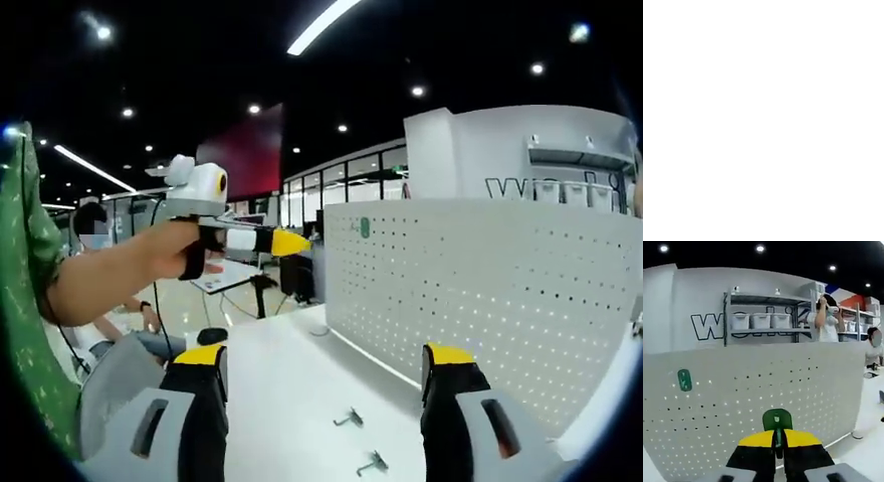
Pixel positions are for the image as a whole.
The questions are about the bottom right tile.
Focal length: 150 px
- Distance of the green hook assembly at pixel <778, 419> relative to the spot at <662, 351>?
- 254 cm
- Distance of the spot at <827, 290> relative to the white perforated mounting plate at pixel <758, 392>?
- 389 cm
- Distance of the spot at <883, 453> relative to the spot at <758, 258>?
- 336 cm
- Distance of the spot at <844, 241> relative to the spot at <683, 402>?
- 328 cm
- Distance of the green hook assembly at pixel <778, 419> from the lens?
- 12 cm
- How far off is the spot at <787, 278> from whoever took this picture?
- 291 cm
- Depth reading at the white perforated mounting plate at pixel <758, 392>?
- 32 cm
